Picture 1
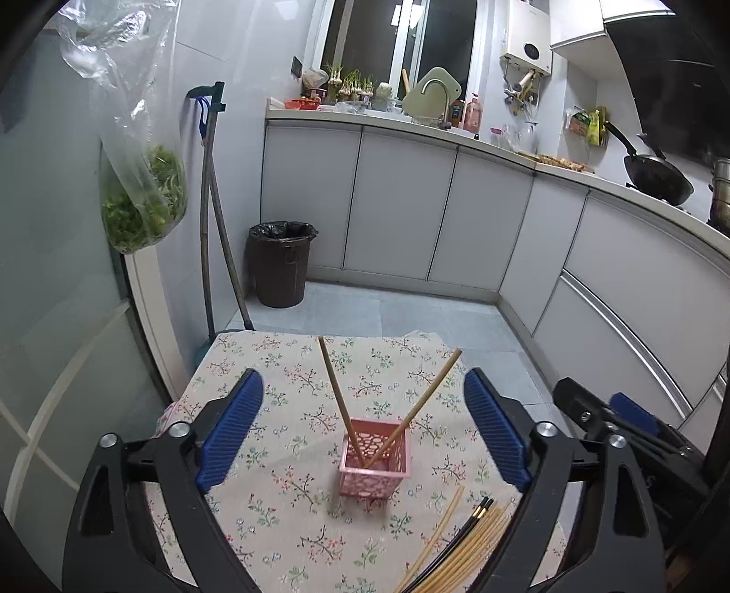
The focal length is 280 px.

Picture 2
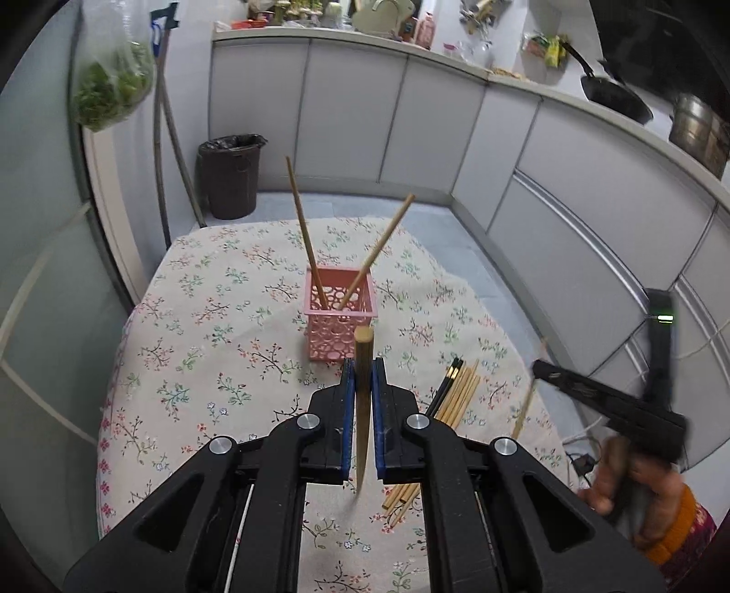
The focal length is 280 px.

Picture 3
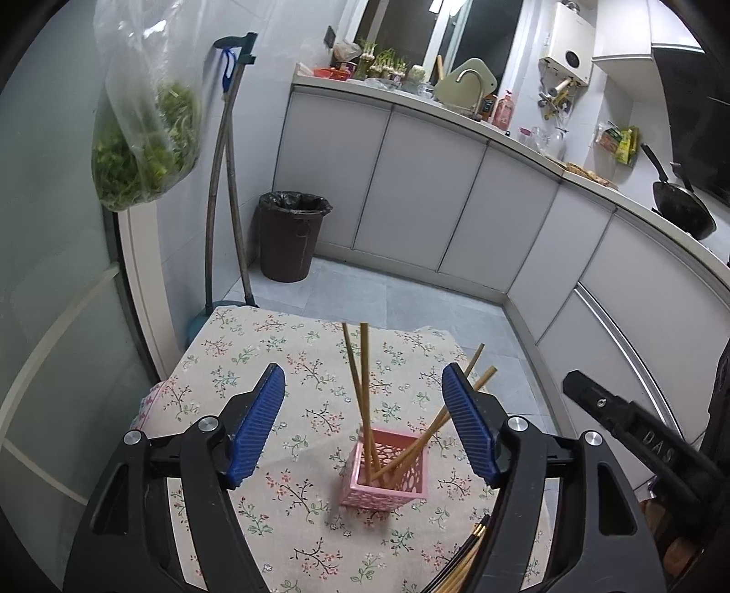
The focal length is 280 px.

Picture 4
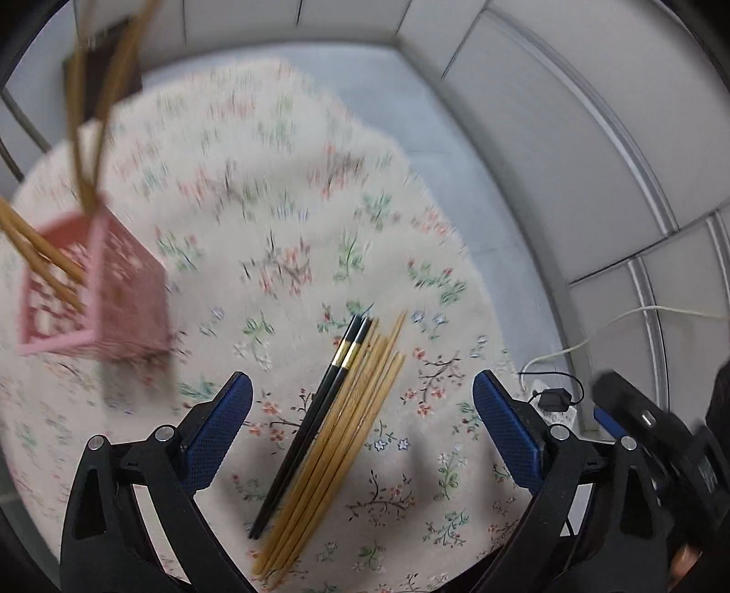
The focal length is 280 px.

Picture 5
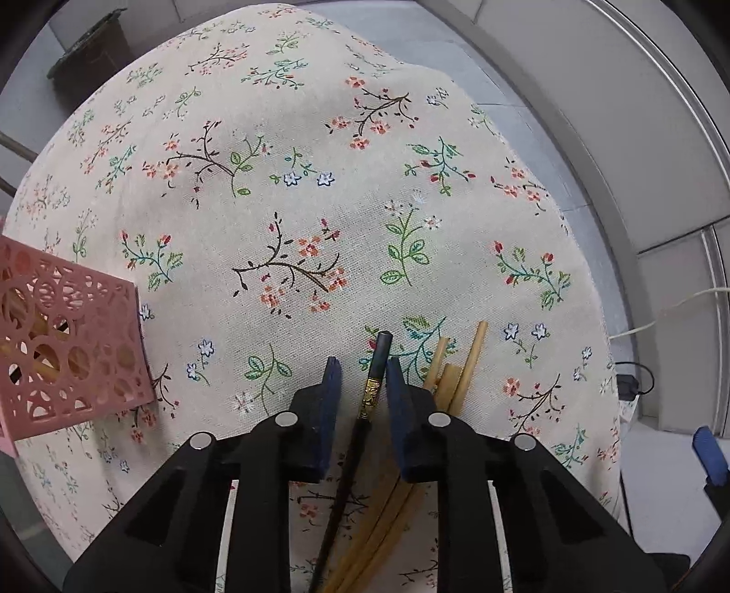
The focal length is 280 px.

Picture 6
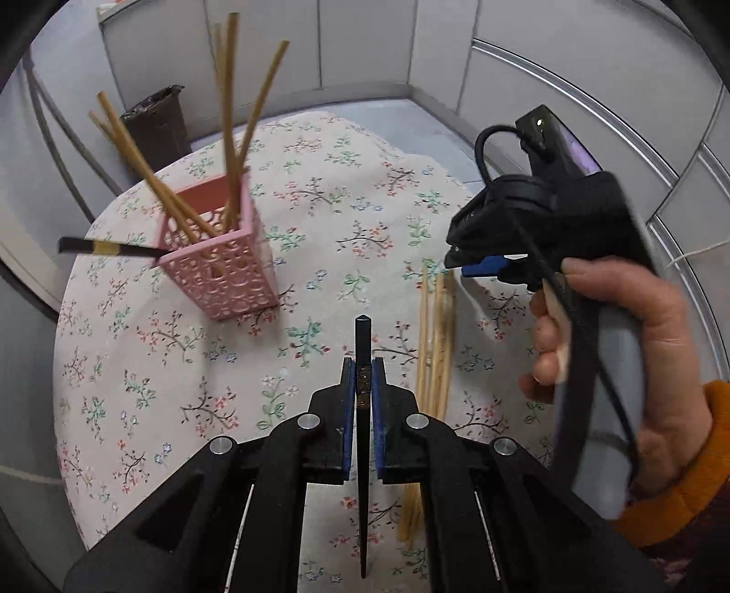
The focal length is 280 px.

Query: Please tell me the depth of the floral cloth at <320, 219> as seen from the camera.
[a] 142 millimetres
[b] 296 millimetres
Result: b
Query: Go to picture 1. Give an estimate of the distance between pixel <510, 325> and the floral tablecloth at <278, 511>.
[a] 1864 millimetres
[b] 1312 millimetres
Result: b
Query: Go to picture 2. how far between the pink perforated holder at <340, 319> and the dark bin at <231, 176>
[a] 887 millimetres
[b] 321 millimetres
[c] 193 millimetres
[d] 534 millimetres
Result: a
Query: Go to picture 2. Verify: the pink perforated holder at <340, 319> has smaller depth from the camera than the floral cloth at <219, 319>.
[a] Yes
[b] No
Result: a
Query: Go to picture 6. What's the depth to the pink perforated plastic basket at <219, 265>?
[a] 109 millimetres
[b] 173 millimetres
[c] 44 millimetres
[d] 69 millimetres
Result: b
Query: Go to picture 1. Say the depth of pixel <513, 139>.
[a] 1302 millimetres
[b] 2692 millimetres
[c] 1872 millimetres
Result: a
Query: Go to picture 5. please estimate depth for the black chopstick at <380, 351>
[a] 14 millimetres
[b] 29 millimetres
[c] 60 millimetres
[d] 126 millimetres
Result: d
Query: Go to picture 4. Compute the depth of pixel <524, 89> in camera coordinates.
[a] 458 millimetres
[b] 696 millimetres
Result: a
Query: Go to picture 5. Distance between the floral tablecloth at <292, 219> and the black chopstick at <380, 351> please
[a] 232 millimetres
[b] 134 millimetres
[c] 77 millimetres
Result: c
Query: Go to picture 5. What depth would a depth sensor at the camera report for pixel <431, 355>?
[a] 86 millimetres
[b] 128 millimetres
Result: b
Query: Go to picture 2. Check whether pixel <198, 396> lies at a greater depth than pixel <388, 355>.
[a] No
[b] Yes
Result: a
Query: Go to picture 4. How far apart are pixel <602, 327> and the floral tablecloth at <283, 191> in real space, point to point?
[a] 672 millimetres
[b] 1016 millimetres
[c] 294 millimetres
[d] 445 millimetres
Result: a
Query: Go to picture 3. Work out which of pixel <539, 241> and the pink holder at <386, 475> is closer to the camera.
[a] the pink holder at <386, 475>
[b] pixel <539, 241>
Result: a
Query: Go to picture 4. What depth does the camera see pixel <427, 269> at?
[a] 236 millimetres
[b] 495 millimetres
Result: a
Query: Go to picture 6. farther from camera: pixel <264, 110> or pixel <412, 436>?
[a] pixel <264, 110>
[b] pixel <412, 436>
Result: a
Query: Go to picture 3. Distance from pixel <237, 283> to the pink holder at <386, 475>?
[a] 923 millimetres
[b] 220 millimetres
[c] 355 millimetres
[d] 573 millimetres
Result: a
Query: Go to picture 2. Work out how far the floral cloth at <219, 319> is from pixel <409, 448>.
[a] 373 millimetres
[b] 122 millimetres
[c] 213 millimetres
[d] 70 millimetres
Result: a
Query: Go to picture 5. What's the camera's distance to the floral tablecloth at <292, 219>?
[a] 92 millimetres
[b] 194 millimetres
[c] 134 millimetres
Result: c
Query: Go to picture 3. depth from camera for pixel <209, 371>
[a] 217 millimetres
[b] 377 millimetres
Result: b
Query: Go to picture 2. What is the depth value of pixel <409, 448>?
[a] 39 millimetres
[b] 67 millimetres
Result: b
